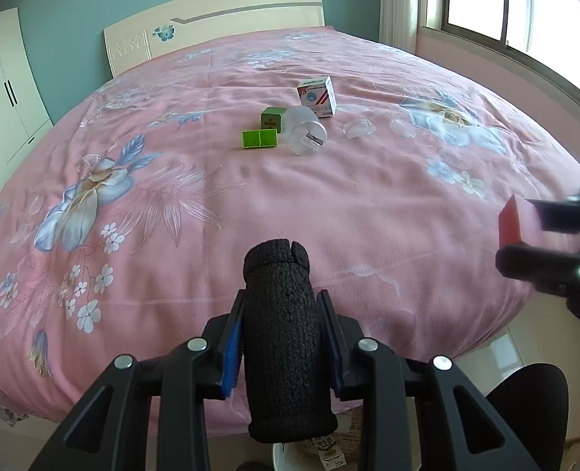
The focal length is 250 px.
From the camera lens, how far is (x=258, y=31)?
57.19 inches

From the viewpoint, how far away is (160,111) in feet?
1.437

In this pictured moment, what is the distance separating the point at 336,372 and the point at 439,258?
15.8cm

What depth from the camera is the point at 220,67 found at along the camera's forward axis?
671mm

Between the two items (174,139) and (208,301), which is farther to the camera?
(174,139)

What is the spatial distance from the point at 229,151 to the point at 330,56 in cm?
66.5

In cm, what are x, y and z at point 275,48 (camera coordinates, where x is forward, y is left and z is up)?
(86.7, 5.8, 81.7)

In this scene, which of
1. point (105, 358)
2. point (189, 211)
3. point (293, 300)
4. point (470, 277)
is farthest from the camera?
point (189, 211)

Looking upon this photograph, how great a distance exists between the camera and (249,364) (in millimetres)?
81

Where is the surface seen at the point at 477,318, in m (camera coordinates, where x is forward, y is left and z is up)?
(0.178, -0.177, -0.078)

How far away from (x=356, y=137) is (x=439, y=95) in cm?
31.1

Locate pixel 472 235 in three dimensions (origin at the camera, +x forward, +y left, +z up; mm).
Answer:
(190, -172, 0)

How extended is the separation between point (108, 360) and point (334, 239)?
0.210m

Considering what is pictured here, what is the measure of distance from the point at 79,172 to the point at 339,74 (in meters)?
0.595

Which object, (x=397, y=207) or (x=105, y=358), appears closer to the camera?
(x=105, y=358)

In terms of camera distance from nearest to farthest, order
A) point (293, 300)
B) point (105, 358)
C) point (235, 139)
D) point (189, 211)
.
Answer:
point (293, 300), point (105, 358), point (189, 211), point (235, 139)

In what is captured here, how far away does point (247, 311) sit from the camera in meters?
0.096

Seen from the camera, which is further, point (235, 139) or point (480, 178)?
point (235, 139)

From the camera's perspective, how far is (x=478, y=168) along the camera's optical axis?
249 mm

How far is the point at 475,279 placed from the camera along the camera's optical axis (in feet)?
0.577

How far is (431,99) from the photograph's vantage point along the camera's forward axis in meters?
0.393

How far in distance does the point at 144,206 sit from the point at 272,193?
137mm

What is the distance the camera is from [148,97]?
564mm
